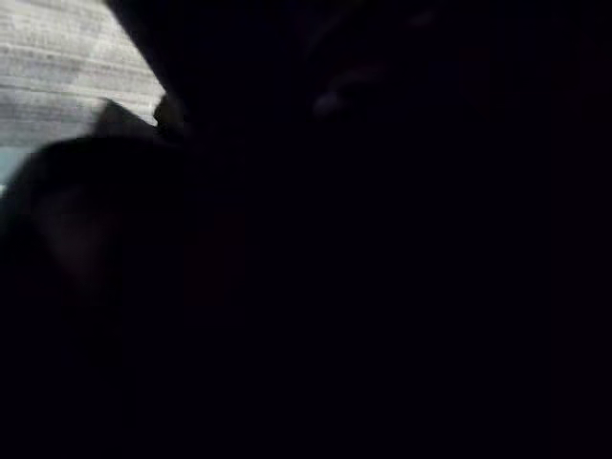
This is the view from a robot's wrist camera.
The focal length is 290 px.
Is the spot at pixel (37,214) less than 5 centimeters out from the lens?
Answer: No
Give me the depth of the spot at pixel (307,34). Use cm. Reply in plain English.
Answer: That's 8.9 centimeters.
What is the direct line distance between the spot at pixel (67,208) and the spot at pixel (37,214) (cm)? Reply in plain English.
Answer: Roughly 0.8 centimeters.
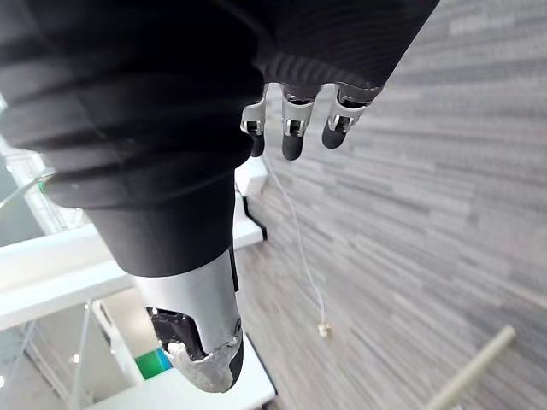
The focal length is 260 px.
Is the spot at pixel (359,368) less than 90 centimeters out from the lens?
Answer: No
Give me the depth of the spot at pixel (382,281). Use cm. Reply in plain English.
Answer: That's 105.5 centimeters.
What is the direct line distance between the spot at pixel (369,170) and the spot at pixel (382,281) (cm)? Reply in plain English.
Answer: Roughly 45.4 centimeters.
